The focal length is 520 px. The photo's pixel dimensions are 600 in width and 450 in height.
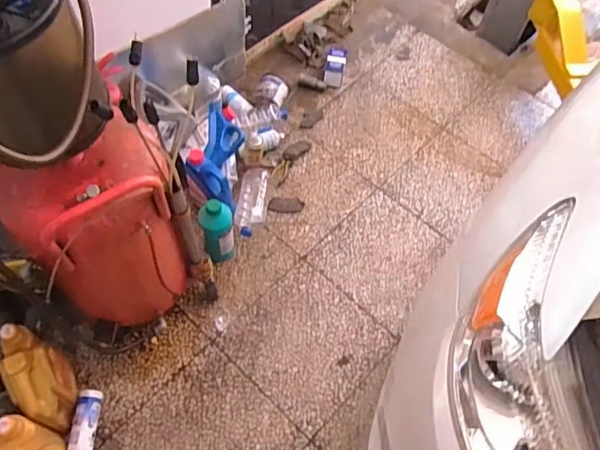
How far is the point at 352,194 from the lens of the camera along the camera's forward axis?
1.763 meters

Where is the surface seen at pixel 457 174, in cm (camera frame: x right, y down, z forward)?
(53.9, -17.3, 182.0)

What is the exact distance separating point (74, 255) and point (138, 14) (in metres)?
0.808

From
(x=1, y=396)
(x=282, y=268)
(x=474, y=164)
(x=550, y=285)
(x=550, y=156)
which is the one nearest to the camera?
(x=550, y=285)

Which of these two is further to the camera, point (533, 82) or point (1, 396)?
point (533, 82)

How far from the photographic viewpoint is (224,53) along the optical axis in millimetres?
1872

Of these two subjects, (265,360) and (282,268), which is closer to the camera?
(265,360)

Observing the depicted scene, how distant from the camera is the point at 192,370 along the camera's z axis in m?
1.426

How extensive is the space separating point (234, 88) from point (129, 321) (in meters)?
0.969

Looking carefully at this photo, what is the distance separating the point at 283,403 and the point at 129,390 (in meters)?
0.426

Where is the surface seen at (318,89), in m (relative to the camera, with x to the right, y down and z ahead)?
(0.067, -0.514, 1.991)

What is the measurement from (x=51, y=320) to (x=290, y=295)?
69.6 cm

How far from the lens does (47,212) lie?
0.982 metres

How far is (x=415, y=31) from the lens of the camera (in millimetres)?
2161

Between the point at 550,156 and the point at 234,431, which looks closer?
the point at 550,156

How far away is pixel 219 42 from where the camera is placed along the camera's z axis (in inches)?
72.31

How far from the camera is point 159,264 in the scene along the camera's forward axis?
3.978 ft

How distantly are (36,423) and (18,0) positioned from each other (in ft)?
2.986

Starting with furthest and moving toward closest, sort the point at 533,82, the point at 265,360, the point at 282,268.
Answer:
the point at 533,82 → the point at 282,268 → the point at 265,360

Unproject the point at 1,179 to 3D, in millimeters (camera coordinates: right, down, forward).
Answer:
(-607, -91, 1014)

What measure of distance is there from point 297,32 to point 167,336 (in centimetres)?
129.7

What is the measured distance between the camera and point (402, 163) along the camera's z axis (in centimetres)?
183.9

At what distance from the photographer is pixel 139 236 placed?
1.087m
